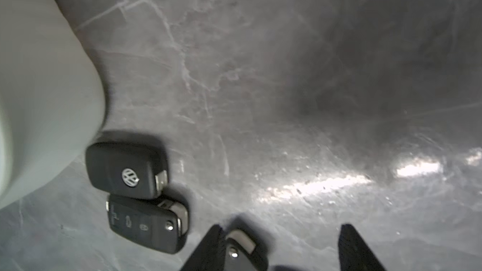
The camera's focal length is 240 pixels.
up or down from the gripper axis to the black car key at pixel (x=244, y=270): Down.
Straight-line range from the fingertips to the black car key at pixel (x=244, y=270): 7.5 centimetres.
